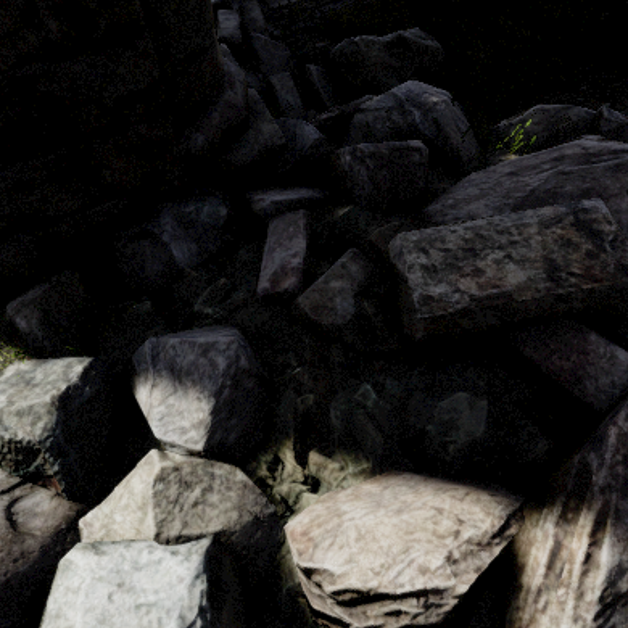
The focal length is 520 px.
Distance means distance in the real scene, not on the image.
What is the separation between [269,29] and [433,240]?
4.20 meters

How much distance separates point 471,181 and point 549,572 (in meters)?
1.42

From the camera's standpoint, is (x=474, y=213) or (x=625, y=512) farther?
(x=474, y=213)

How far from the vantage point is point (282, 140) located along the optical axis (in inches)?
96.7

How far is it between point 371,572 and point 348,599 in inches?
3.2

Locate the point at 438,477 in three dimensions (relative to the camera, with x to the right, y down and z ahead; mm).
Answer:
(311, 406, 1418)

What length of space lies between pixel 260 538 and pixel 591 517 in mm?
755

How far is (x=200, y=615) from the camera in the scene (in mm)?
1178

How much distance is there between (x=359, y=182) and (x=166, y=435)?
122 cm

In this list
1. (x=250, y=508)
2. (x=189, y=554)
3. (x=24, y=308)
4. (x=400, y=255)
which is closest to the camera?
(x=189, y=554)

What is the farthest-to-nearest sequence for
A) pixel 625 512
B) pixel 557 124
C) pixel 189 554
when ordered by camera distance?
pixel 557 124 → pixel 189 554 → pixel 625 512

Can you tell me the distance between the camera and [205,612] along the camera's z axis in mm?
1184

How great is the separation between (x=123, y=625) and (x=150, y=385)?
62 cm

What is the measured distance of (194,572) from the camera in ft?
4.07

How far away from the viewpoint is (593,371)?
151cm

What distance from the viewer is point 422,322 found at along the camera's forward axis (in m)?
1.54

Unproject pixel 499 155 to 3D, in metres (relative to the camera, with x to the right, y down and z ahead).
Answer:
(0.96, -0.85, 2.73)

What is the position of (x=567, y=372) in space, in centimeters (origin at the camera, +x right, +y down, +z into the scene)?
(69, 15, 153)

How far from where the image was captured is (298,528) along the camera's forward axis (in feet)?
4.42

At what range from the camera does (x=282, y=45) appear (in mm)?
4257

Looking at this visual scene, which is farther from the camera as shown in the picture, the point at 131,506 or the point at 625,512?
the point at 131,506

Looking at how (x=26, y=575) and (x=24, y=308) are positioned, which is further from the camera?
(x=24, y=308)

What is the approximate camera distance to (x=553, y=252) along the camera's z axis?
158 cm
